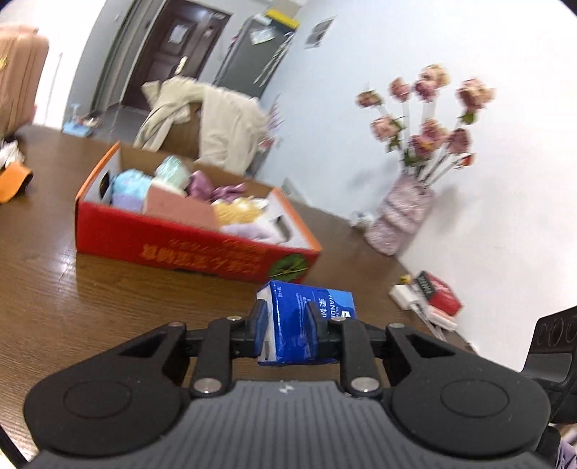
Estimate the distance from the camera to point column 378, row 244. 747mm
Which has more distance from the camera: point column 174, row 97 or point column 93, row 326? point column 174, row 97
Camera distance of point column 240, row 249? 320mm
Please determine whether point column 412, row 296 is closer to the camera than point column 347, row 144. yes
How much distance separates the camera from point column 418, row 338? 85mm
